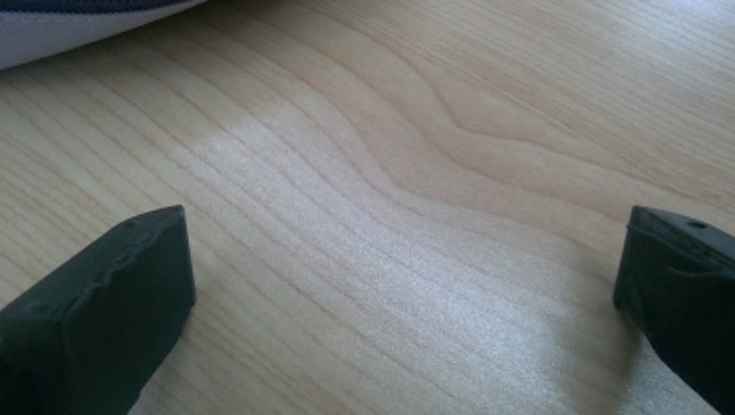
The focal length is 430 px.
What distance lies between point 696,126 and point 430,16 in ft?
0.27

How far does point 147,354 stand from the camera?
0.07 m

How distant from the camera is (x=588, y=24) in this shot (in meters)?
0.13

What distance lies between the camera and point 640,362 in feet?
0.30

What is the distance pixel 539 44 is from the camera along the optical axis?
0.13 meters

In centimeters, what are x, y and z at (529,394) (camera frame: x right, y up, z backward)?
(3.3, -3.8, -8.9)

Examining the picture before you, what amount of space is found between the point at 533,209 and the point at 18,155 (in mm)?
134

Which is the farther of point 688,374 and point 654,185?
point 654,185

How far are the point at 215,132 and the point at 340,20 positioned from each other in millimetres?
53

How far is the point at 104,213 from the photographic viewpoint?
10.6 centimetres

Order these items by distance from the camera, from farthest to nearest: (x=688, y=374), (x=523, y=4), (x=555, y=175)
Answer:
(x=523, y=4)
(x=555, y=175)
(x=688, y=374)

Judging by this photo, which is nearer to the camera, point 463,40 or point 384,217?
point 384,217

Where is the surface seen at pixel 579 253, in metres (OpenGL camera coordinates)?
(0.050, -0.011, -0.102)

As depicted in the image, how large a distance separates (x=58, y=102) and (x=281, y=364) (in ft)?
0.32

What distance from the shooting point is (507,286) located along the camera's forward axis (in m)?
0.10

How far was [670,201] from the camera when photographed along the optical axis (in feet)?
0.35

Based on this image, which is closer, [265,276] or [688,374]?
[688,374]

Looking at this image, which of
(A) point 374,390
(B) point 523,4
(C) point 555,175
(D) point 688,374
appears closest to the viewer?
(D) point 688,374

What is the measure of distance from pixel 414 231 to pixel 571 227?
1.50 inches

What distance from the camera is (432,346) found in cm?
9.3

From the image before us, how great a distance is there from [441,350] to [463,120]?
61mm

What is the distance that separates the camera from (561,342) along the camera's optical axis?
0.306ft

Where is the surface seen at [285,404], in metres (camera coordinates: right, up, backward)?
(-0.017, -0.040, -0.088)
